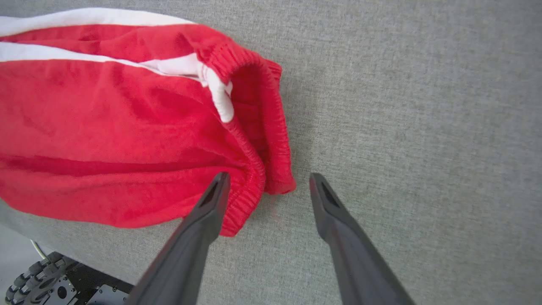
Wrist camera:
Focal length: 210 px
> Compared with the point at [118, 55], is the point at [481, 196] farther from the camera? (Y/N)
N
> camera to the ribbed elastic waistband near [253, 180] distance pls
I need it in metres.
0.125 m
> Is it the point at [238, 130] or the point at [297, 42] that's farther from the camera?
The point at [297, 42]
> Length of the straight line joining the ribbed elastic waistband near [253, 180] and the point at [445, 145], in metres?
0.119 m
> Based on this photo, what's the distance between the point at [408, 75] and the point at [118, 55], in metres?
0.195 m
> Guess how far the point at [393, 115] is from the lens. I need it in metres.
0.130 m
